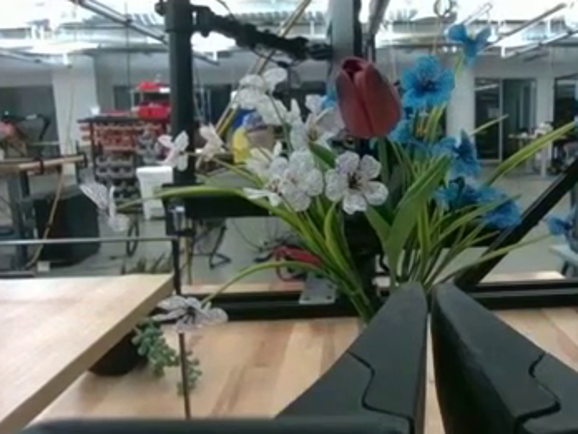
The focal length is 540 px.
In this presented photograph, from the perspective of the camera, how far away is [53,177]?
403.6cm

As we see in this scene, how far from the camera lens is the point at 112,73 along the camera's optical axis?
14.824 feet

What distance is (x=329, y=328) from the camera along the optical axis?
0.711 meters

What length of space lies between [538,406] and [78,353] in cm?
31.6

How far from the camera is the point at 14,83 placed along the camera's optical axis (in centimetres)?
453.9

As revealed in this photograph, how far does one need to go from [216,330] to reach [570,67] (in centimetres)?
395.2

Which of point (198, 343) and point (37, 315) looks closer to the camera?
point (37, 315)

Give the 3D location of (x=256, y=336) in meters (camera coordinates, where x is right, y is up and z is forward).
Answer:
(-0.038, -0.151, 0.699)

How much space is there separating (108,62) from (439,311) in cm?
479.6

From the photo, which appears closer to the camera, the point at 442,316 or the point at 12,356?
the point at 442,316

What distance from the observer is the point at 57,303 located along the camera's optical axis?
1.392ft

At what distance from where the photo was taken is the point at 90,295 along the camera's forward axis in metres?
0.442

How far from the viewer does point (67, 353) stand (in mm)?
332

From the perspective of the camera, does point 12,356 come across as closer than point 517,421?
No

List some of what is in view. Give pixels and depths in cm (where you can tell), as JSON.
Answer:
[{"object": "table", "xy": [243, 364], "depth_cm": 62.6}, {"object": "bouquet", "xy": [376, 193]}]

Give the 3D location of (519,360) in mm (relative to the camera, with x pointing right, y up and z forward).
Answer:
(31, -19, 68)

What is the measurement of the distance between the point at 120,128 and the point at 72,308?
400.1 centimetres

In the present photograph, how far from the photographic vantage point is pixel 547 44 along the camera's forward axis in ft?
12.541
